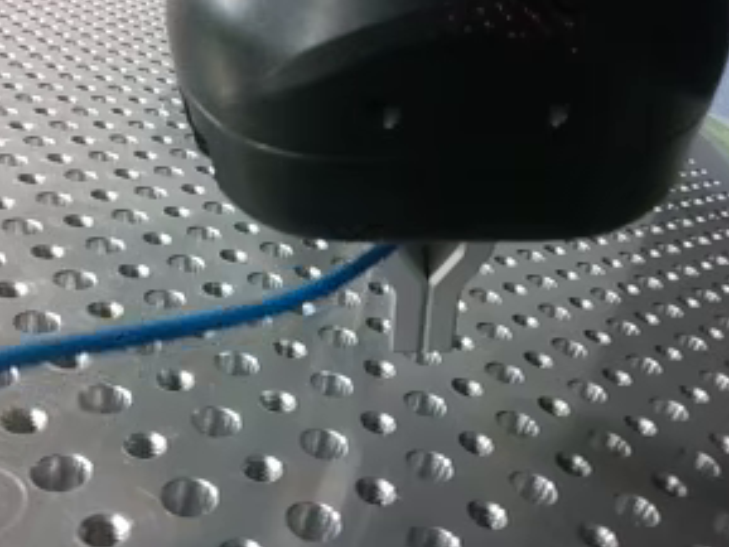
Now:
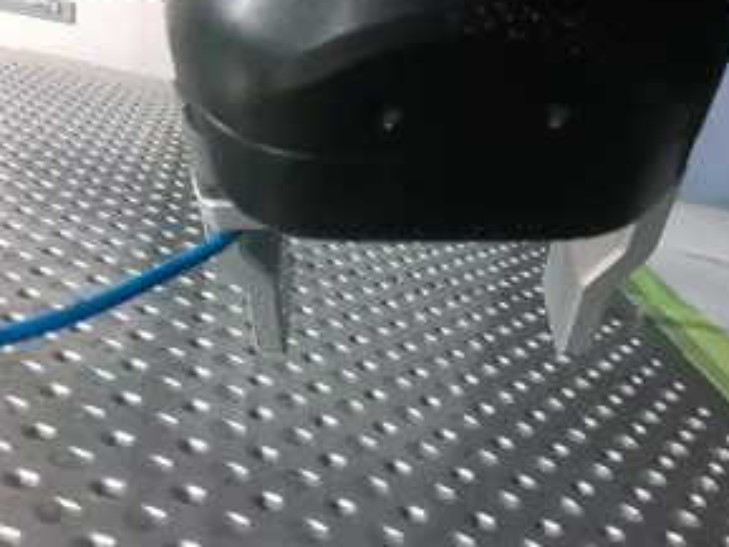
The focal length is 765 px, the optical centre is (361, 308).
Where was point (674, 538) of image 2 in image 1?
out of view
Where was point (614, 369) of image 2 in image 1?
out of view
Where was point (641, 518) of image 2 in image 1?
out of view
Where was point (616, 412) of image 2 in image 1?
out of view
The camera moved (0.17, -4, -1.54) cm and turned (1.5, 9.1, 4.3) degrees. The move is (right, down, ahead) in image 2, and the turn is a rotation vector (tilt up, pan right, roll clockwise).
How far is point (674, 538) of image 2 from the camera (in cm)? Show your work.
Same point in image 1: out of view, so can't triangulate
Depth by eye ≈ 22.8 cm
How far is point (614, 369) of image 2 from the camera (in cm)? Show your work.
Same point in image 1: out of view, so can't triangulate
Depth by eye ≈ 33.0 cm
